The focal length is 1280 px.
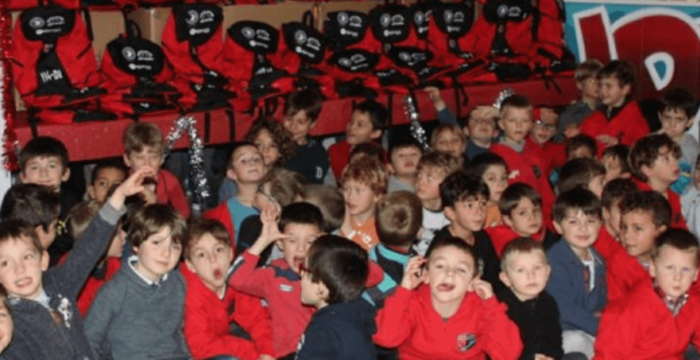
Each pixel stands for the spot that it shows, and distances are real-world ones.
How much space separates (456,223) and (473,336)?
96 cm

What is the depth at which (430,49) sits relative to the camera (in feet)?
27.7

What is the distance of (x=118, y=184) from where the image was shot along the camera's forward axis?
5.74 meters

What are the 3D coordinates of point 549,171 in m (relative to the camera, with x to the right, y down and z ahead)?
(1.17, -0.05, 7.47)

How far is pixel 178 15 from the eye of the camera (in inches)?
282

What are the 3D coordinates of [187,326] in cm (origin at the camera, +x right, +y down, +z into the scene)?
(-62, 56, 491)

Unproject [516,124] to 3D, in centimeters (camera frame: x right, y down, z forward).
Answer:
(89, -30, 684)

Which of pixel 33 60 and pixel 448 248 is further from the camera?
pixel 33 60

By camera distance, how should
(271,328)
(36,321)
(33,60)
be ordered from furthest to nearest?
1. (33,60)
2. (271,328)
3. (36,321)

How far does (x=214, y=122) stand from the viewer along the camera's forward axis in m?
6.92

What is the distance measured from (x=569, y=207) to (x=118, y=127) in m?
2.50

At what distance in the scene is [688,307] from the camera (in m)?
4.77

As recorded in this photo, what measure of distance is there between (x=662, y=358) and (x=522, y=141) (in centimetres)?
232

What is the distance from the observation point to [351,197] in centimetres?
558

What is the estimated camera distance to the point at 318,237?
4.68m

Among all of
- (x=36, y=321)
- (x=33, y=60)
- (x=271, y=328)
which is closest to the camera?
(x=36, y=321)

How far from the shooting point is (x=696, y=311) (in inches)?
188

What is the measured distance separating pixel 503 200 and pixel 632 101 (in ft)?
9.07

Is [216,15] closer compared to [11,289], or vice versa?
[11,289]

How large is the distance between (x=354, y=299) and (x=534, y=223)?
130 centimetres

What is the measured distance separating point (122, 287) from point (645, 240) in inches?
84.9

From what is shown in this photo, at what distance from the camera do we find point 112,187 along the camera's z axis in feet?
19.4

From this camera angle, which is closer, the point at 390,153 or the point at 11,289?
the point at 11,289
